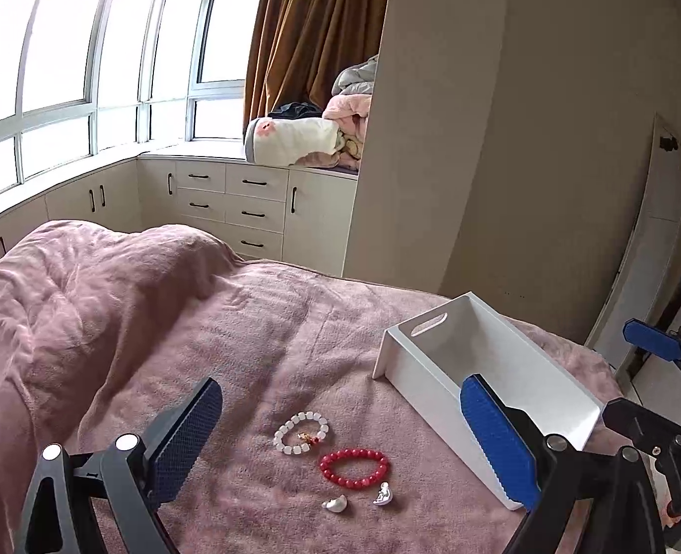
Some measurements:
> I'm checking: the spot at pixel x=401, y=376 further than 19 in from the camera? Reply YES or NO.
NO
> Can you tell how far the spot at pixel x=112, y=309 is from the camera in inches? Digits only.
14.8
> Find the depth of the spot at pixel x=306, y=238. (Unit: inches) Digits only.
60.0
